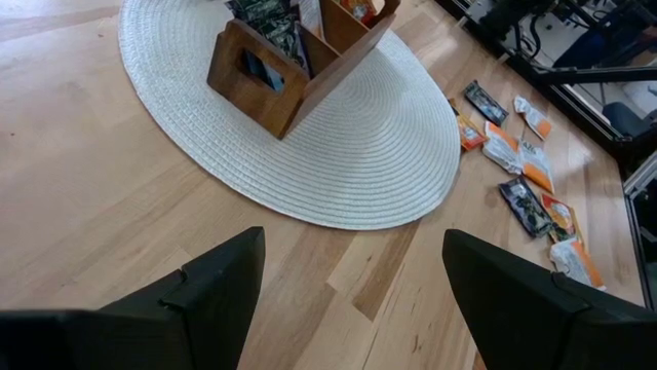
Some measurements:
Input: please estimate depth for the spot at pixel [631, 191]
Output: 60.7 cm.
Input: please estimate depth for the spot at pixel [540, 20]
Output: 63.8 cm.
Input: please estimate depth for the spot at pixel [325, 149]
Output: 30.2 cm.
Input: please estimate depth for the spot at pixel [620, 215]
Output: 54.1 cm.
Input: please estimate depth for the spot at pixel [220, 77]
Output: 26.8 cm.
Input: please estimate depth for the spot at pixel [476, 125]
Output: 46.6 cm.
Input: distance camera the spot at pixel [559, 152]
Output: 55.5 cm.
